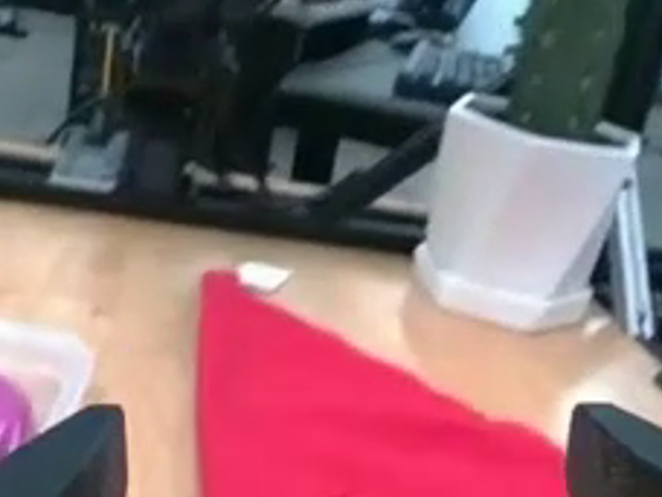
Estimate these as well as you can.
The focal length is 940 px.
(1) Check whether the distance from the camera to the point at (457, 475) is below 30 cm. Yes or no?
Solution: No.
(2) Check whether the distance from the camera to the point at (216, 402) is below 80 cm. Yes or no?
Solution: Yes.
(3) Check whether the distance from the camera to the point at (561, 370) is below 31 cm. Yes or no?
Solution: No.
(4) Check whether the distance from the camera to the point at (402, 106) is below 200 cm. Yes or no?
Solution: Yes.
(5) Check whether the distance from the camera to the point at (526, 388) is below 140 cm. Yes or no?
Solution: Yes.
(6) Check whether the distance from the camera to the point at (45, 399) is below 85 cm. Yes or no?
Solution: Yes.
